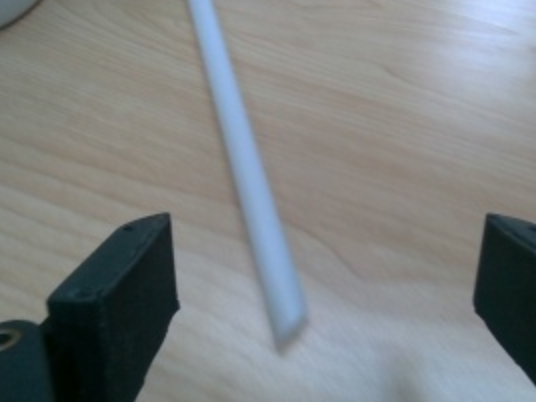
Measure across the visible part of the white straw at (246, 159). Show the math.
True span ≈ 1.3 cm
Edges: (228, 164), (259, 156)
Apparent span = √((259 - 228)² + (164 - 156)²) = 32 px
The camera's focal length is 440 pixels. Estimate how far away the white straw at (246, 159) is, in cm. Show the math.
Depth = focal length · true span / apparent span = 440 · 1.3 / 32 = 17.9 cm
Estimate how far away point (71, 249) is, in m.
0.161
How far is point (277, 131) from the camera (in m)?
0.191
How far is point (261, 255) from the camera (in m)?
0.150
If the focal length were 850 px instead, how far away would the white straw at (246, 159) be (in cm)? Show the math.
Depth = focal length · true span / apparent span = 850 · 1.3 / 32 = 34.5 cm
